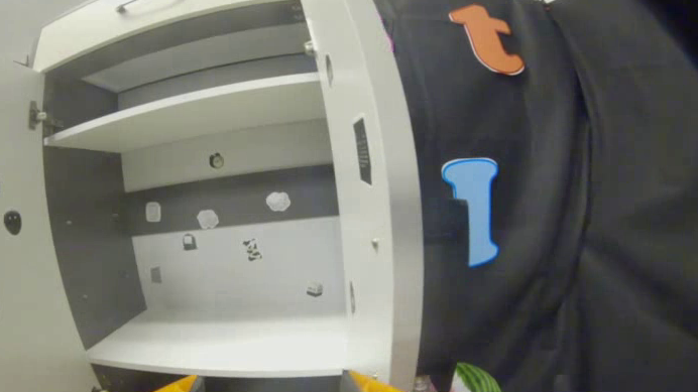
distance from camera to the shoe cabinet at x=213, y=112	42.8 cm
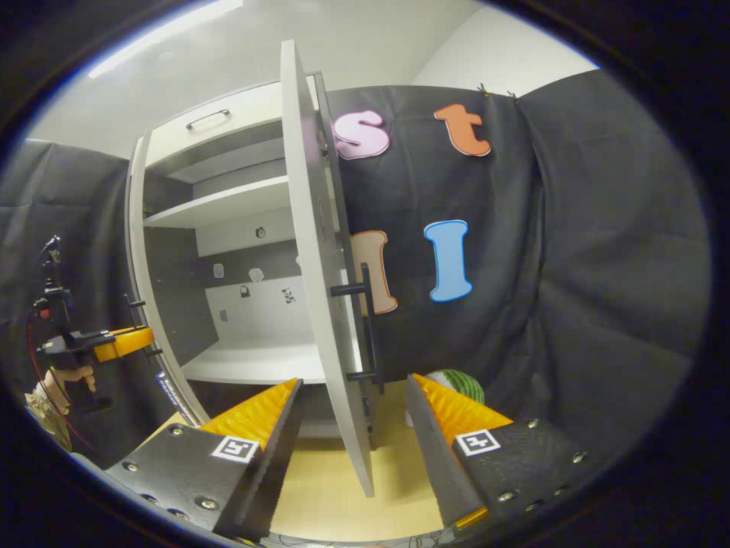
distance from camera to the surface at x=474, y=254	60.7 cm
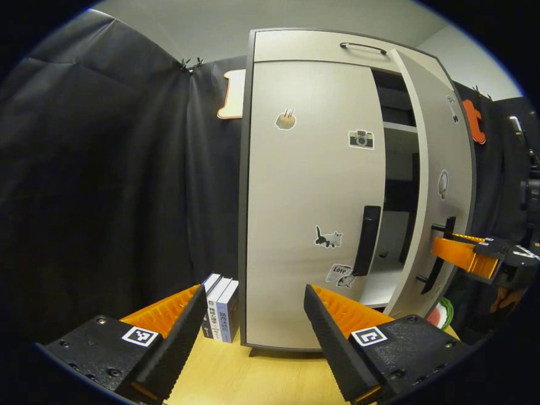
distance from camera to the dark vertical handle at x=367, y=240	29.7 cm
